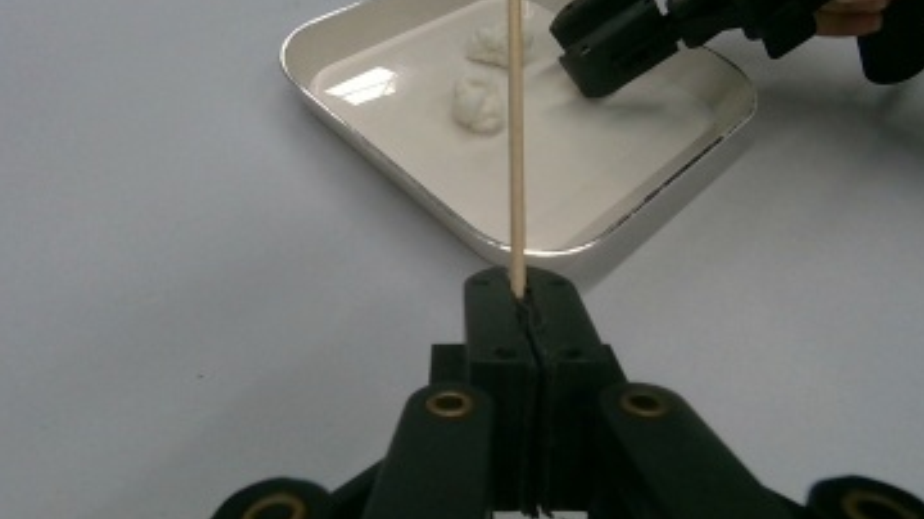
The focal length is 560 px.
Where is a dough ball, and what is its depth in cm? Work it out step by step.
Position in the image: (478, 96)
Edges: (478, 75), (478, 132)
Apparent size = 132 − 75 = 57 px
Actual size ≈ 2.2 cm
Depth = focal length × actual size / apparent size = 560 × 2.2 / 57 = 21.6 cm
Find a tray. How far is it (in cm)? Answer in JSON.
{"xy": [376, 62], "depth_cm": 24.1}
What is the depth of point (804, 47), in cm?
27.8
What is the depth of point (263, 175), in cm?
20.0
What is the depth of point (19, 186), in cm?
19.0
